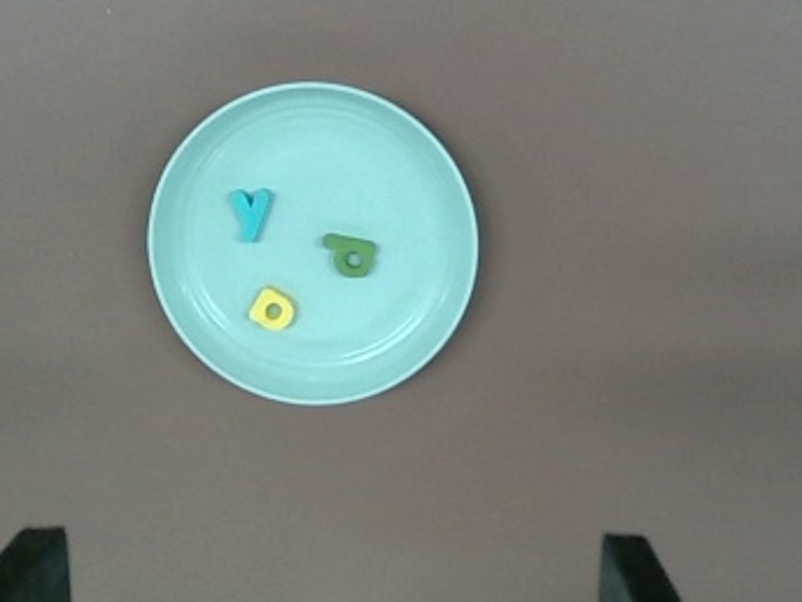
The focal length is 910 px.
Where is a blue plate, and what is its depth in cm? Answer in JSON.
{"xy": [353, 316], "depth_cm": 57.2}
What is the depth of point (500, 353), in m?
0.58
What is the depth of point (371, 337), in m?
0.57
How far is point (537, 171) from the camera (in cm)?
55.5
